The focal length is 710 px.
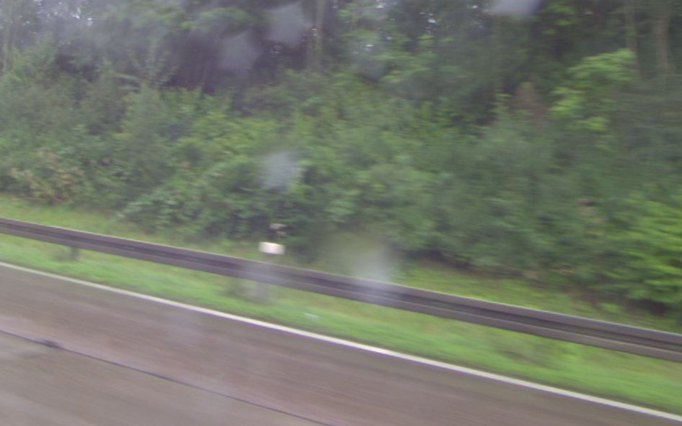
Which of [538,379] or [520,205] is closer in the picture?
[538,379]

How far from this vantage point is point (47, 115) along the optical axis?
2168 cm

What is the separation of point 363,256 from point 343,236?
1.95 ft

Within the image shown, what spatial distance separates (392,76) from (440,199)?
13.8ft

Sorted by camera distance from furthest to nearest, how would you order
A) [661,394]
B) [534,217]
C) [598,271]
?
1. [534,217]
2. [598,271]
3. [661,394]

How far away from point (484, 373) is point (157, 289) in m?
5.15

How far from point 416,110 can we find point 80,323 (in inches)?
472

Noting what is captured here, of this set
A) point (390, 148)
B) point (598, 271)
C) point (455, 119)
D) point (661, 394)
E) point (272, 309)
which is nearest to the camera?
point (661, 394)

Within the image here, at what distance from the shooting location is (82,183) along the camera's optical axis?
1926cm

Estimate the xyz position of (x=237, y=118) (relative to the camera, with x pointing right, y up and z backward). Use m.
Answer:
(-3.13, 2.73, -21.17)

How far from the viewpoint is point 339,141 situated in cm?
1713

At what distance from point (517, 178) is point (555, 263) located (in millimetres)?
1890

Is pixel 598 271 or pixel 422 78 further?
pixel 422 78

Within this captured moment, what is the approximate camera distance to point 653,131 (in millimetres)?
16103

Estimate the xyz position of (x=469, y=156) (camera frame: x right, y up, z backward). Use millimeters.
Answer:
(2696, 1163, -16054)

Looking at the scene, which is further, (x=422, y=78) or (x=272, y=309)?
(x=422, y=78)

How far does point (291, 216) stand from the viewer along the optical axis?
1624cm

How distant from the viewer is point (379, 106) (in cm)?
1849

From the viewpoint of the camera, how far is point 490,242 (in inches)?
577

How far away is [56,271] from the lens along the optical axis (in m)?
11.8

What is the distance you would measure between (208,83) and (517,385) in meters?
18.8

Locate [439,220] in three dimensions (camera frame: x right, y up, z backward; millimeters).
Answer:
(1922, -147, -14970)

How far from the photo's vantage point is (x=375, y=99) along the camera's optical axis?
18.6 metres
